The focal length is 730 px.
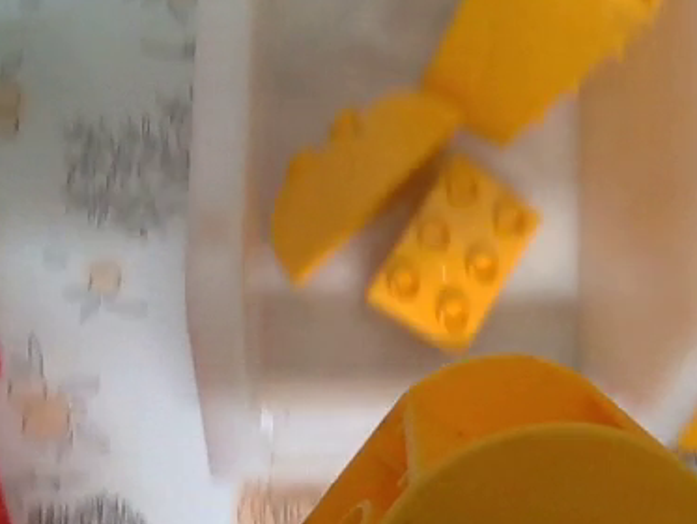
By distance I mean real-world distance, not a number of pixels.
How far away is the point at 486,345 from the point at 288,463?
70mm

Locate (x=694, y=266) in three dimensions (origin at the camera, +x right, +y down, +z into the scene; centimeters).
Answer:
(7.9, 0.1, 15.9)

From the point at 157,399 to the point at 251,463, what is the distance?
48 millimetres

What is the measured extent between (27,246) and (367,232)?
96 mm

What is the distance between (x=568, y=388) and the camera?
0.077 meters

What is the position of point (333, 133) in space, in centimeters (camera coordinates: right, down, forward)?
(-0.3, -3.3, 19.6)

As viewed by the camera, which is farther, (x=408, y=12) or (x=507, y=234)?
(x=408, y=12)

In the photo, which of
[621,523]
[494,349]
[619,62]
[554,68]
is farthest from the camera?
[494,349]

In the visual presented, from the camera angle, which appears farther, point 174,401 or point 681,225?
point 174,401

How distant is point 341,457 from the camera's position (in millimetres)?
217

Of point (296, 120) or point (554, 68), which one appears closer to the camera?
point (554, 68)

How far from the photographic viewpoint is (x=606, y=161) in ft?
0.688

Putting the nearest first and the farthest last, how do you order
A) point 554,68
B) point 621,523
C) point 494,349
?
point 621,523 < point 554,68 < point 494,349

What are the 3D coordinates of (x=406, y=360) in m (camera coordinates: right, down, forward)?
(0.018, 0.030, 0.221)

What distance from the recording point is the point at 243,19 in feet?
0.498

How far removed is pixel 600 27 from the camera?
0.461 ft

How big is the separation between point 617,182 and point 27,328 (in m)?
0.172

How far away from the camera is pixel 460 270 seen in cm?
20.4

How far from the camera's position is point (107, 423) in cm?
21.5

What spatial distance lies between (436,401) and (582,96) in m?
0.174

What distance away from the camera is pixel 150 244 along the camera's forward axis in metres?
0.222

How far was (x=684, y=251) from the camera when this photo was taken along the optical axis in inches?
6.47
